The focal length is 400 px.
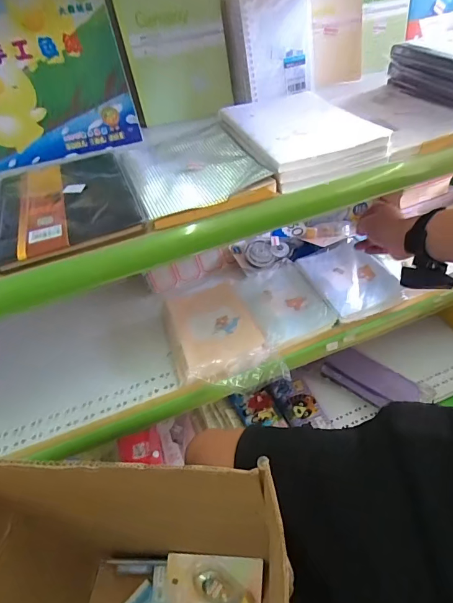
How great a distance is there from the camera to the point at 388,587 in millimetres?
312

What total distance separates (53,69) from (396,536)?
0.689 meters

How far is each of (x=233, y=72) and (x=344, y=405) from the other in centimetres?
69.5

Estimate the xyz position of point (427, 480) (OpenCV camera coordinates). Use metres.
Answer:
(0.181, 0.161, 0.334)

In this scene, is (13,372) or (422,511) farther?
(13,372)

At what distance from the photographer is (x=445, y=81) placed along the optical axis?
1.773 ft

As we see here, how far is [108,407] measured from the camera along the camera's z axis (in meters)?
0.615

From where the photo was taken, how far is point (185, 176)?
494mm

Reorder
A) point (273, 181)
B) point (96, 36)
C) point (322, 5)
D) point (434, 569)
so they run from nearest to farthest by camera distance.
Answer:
point (434, 569) → point (273, 181) → point (96, 36) → point (322, 5)

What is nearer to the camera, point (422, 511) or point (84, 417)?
point (422, 511)

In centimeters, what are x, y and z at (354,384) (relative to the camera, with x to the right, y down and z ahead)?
(29.4, 19.3, 88.4)

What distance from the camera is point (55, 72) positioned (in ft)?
1.906

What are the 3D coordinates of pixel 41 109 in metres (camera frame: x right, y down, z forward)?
(-0.251, -0.261, 0.593)

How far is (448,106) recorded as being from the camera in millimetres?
548

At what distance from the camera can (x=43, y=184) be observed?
51.1cm

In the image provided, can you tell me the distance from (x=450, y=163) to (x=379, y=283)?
0.239m

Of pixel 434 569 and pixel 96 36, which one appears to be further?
pixel 96 36

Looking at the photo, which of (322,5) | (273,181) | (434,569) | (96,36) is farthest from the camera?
(322,5)

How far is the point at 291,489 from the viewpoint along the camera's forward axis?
38.8 centimetres

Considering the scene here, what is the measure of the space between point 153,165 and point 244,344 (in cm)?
28.3

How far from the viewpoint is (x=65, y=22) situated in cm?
56.1

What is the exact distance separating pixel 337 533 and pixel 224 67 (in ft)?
2.214

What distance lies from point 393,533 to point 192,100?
26.14 inches
